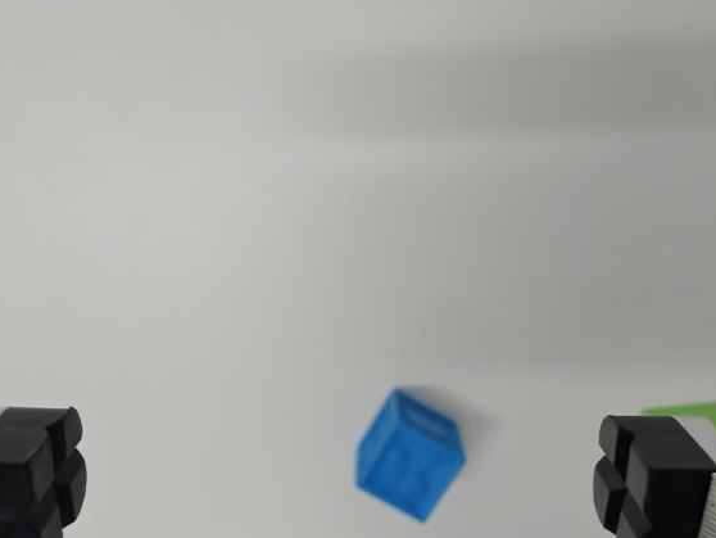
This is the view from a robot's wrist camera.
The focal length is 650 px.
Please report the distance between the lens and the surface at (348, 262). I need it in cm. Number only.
45.0
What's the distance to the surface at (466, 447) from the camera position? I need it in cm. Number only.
47.7
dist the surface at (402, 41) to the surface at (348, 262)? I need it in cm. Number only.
15.0
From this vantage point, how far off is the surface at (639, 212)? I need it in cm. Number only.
43.5
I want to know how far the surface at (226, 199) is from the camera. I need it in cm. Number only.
44.3
